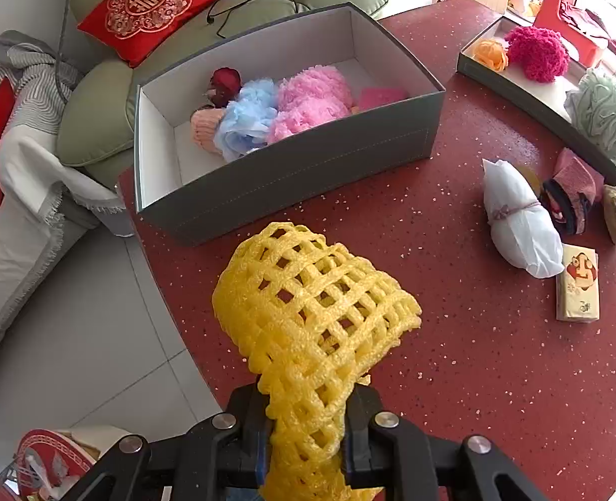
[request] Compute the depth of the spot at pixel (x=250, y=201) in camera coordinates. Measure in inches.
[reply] 11.1 in
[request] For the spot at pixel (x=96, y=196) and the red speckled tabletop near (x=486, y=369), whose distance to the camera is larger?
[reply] The spot at pixel (x=96, y=196)
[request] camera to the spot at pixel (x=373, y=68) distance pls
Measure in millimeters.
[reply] 339 mm
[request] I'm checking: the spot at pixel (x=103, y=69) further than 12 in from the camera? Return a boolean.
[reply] True
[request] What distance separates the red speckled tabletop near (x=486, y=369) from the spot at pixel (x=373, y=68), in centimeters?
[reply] 36.3 cm
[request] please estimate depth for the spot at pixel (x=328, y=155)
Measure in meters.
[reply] 0.258 m
